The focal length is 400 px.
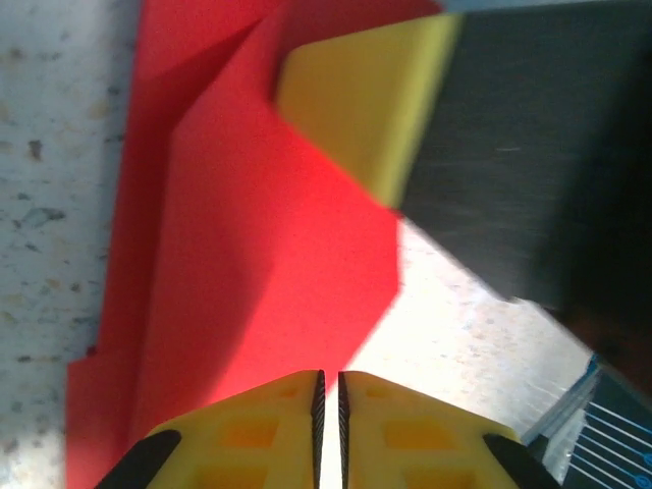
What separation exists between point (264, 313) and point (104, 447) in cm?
4.9

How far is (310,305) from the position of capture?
4.84 inches

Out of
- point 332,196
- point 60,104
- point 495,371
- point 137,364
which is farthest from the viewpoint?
point 495,371

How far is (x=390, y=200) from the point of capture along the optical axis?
2.99 inches

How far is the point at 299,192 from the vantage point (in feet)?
0.353

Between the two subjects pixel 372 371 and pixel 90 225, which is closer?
pixel 90 225

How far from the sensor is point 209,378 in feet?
0.348

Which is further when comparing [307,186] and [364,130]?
[307,186]

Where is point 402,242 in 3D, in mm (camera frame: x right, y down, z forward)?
(29, 0, 151)

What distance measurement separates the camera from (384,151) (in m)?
0.073

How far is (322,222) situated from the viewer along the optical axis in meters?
0.116

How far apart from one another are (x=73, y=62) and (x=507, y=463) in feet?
0.310

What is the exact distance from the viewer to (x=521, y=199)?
7.4 cm

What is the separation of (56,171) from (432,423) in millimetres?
80

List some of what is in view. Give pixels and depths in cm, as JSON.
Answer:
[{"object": "paper", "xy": [266, 256], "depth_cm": 10.7}]

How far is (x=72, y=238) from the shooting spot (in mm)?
76

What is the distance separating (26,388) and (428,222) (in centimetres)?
8.6

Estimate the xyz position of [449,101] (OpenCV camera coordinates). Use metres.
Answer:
(0.022, -0.025, 0.070)
